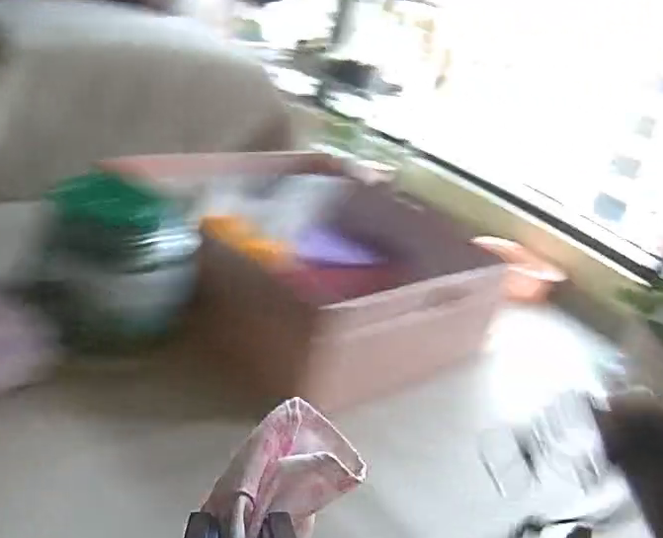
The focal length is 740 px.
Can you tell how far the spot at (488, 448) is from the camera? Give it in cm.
Estimated at 39.5 cm.
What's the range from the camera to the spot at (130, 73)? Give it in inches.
Depth: 20.1 in.
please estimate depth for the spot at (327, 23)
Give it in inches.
Somewhere near 115.4 in.
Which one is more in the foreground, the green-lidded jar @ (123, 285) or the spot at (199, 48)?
The green-lidded jar @ (123, 285), it seems.
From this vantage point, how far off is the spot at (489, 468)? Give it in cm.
Approximately 37.9 cm.
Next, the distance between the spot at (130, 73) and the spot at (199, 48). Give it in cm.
6.8 cm
